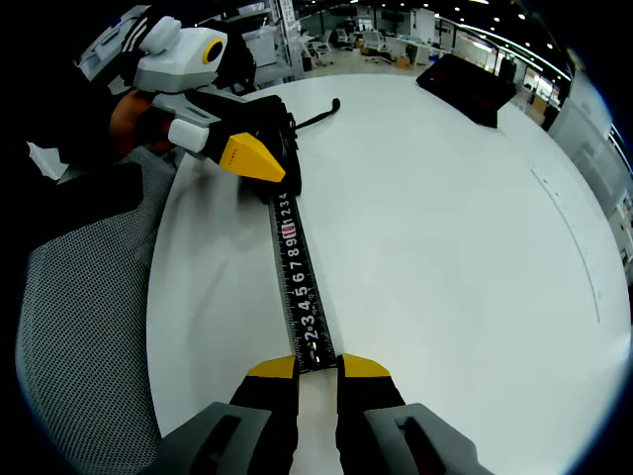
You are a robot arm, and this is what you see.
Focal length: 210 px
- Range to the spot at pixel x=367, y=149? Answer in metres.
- Approximately 0.217m.
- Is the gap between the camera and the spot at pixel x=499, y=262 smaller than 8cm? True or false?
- false
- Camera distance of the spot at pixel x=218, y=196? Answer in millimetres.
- Approximately 208mm.
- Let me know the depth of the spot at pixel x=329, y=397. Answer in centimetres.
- Roughly 11.4cm.
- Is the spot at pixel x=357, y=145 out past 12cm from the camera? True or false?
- true
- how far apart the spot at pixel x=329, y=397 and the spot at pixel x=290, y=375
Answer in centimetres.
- About 5.6cm, straight-line.
